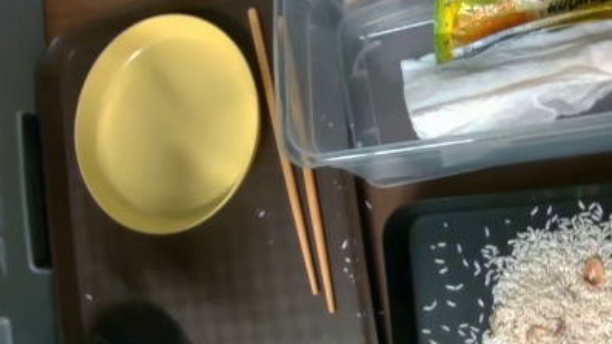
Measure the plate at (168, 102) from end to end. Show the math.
Physical span ≈ 18.5 cm
Edge pixels: (149, 231), (185, 15)
Span in the image = sqrt((185 - 149)^2 + (231 - 15)^2) = 219 px
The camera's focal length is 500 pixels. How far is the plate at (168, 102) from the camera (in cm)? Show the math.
Depth = focal length * physical span / span in the image = 500 * 18.5 / 219 = 42.2 cm
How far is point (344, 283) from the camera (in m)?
0.38
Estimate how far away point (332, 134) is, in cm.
32.6
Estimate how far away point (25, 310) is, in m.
0.43
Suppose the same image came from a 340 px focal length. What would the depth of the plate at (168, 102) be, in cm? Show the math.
Depth = focal length * physical span / span in the image = 340 * 18.5 / 219 = 28.7 cm
